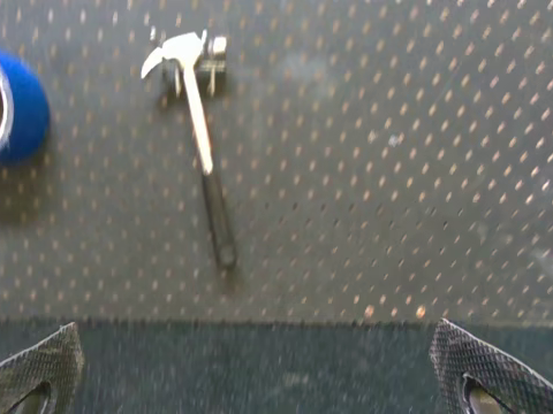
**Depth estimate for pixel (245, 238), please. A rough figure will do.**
about 34 centimetres

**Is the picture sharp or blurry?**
Rather blurry

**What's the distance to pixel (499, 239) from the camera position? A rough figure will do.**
about 36 centimetres

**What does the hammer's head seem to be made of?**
Shiny metal

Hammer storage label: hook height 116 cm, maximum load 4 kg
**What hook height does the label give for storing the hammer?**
The label gives a hook height of 116 cm.

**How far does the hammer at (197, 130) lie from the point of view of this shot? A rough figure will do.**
about 31 centimetres

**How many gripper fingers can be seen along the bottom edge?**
There are two gripper fingers in view.

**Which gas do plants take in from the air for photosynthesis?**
Carbon dioxide

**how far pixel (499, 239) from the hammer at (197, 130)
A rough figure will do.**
about 29 centimetres

